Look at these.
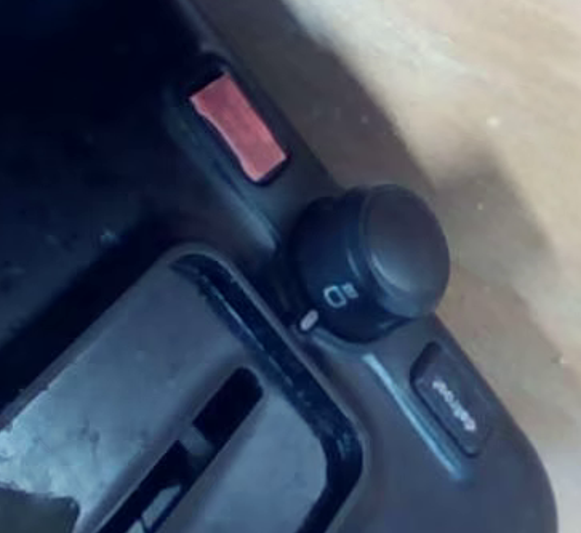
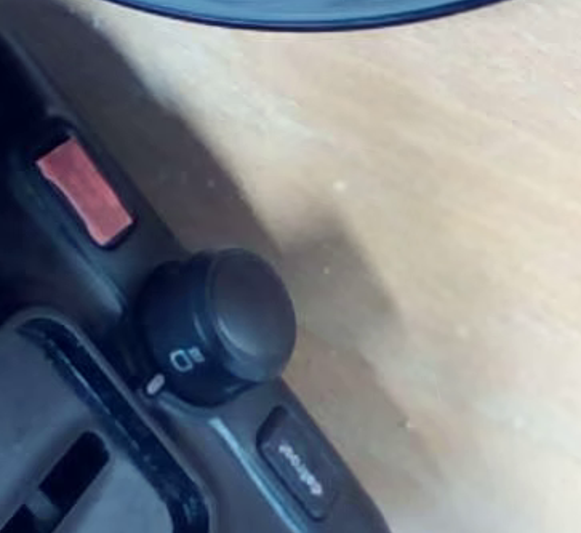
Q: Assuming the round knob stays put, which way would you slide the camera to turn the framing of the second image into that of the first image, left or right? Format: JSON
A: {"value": "left"}
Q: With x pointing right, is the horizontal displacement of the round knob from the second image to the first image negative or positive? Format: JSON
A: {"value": "positive"}
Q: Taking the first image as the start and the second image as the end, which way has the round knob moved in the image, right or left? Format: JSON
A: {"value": "left"}
